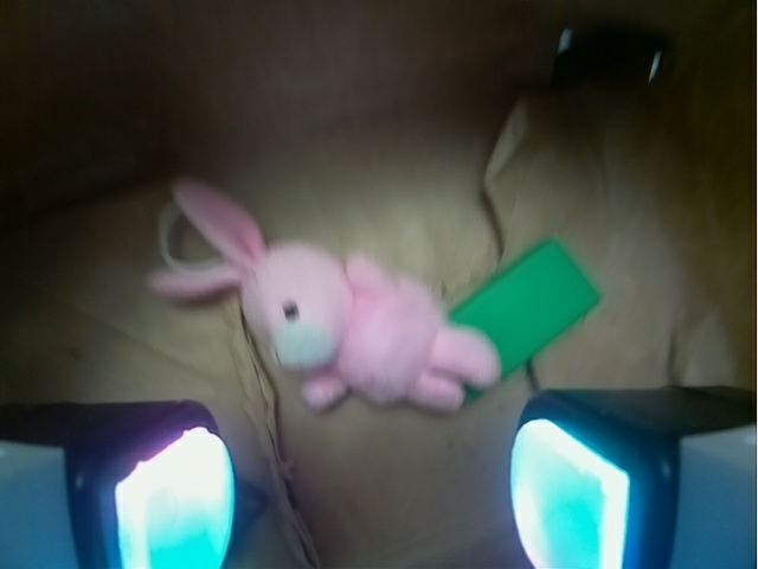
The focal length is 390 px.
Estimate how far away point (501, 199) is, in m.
0.163
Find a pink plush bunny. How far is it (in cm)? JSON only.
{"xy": [345, 326], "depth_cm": 12.2}
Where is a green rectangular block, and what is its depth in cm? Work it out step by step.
Position in the image: (527, 306)
Endpoints: (500, 274), (553, 339)
Apparent span = √((553 - 500)² + (339 - 274)²) = 84 px
Actual span ≈ 3.1 cm
Depth = focal length × actual span / apparent span = 390 × 3.1 / 84 = 14.4 cm
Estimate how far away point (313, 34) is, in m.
0.123
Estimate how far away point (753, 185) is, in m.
0.123
